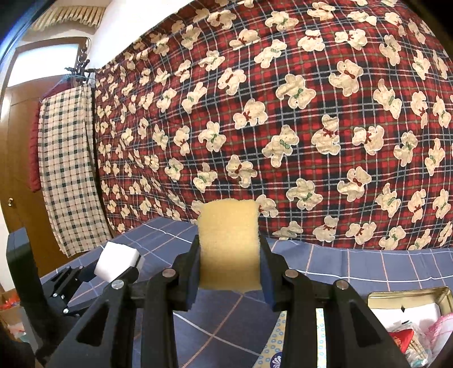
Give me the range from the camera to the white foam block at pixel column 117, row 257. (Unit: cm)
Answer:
17.3 cm.
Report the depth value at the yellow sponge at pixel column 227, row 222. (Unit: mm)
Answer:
113 mm.
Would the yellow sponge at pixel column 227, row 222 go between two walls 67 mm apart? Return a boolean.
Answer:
True
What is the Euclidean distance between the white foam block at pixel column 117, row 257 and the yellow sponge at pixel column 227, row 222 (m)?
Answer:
0.162 m.
